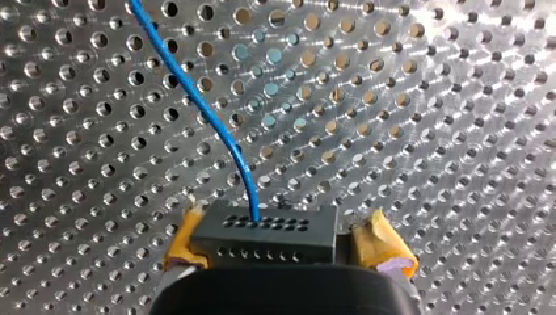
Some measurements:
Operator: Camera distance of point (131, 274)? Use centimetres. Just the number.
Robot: 31.8
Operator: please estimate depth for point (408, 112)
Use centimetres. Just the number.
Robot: 27.9
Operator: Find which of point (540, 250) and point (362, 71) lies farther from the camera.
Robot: point (540, 250)
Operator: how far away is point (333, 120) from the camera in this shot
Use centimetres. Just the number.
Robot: 28.1
